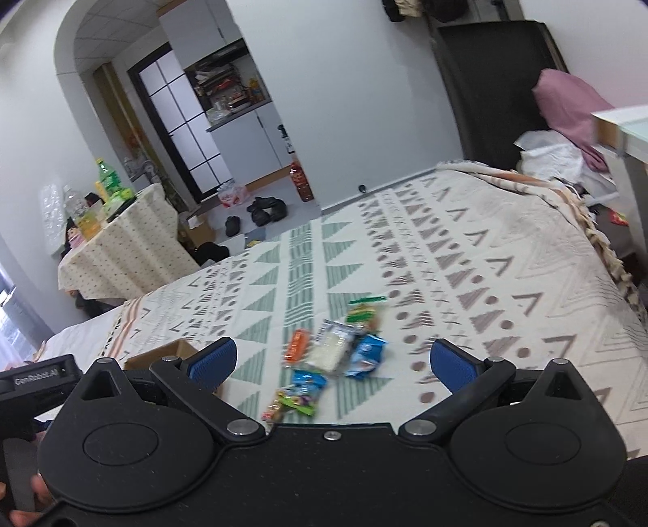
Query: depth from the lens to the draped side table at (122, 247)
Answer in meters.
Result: 0.883 m
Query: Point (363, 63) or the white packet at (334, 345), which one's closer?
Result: The white packet at (334, 345)
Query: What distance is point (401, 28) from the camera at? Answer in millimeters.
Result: 1170 mm
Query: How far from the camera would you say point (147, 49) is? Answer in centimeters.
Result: 220.9 cm
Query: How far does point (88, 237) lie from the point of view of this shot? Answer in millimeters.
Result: 828 mm
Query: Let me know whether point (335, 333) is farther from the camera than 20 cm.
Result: Yes
